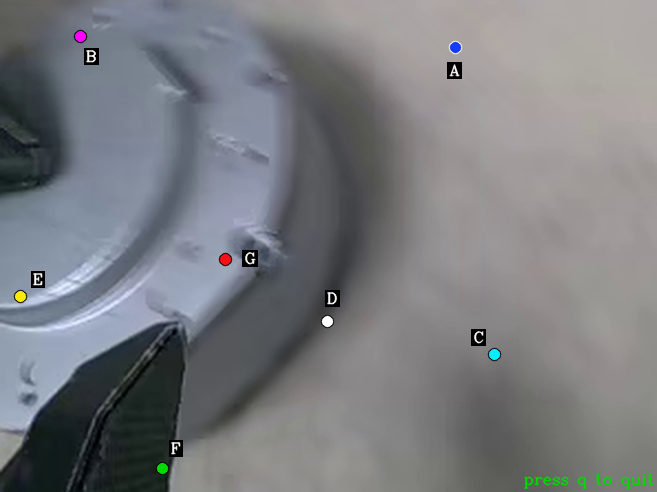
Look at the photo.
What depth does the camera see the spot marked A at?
0.17 m.
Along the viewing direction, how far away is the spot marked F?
0.09 m.
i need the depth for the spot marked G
0.14 m.
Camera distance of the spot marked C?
0.15 m.
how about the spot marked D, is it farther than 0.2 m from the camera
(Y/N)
N.
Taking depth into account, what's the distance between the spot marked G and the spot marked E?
0.03 m.
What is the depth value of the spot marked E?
0.14 m.
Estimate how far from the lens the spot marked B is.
0.16 m.
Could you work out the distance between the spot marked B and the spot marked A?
0.07 m.
